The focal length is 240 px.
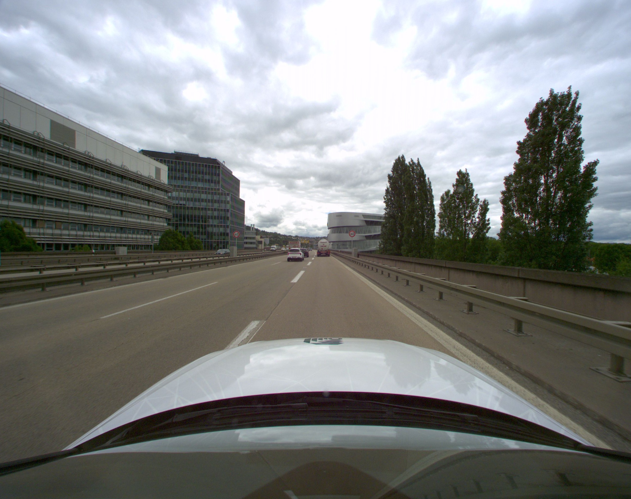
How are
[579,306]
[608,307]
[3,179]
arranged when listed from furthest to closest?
[3,179], [579,306], [608,307]

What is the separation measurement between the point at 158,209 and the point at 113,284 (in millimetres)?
74841

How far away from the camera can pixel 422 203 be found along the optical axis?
35844 mm

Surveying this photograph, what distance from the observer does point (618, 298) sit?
3.44 meters

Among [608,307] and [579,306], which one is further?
[579,306]

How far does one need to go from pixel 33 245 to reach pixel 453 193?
1885 inches

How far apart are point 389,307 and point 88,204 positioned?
68.7 m

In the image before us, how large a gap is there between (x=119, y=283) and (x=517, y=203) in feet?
81.8

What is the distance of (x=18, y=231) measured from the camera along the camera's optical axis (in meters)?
26.2

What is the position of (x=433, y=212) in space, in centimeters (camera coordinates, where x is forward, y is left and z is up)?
(3551, -1704, 528)

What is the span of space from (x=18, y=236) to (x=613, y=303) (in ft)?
143

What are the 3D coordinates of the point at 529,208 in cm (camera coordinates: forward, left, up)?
(1648, -1463, 272)

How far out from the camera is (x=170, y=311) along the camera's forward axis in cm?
591

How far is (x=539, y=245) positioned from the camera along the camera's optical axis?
52.0 feet

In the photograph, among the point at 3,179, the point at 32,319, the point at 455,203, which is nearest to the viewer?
the point at 32,319

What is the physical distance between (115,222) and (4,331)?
68.3 meters

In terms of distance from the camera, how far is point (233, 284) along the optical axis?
10.5m

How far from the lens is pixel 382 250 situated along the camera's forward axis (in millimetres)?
47955

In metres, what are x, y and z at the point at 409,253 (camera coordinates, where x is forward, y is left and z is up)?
(36.65, -13.88, -0.77)

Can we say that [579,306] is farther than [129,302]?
No

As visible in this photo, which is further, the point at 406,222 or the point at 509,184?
the point at 406,222

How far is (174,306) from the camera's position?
6.48 meters

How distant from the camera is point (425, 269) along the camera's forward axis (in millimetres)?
9871
